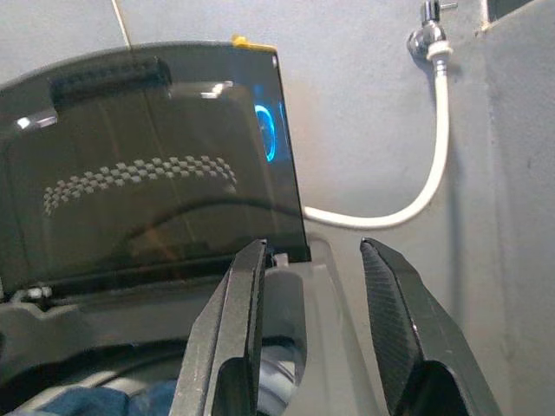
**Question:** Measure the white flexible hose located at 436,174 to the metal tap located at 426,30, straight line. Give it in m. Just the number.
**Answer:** 0.237

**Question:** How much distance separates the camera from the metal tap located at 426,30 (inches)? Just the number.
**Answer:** 21.8

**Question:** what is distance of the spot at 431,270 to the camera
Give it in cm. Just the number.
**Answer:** 62.6

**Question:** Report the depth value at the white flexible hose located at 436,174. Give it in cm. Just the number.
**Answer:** 51.4

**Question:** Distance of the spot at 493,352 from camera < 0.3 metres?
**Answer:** no

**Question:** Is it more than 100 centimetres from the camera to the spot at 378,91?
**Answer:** no

